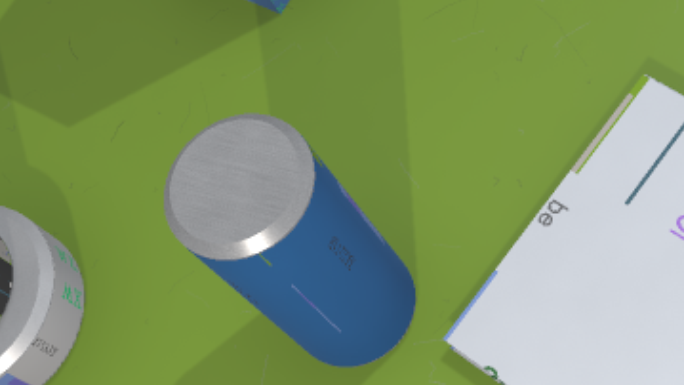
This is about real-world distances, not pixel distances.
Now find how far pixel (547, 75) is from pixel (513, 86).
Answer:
16 mm
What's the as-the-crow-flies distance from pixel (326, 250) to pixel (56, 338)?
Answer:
169 mm
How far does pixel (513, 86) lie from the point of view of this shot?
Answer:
609 mm
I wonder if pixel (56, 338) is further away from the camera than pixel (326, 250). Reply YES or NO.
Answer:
YES
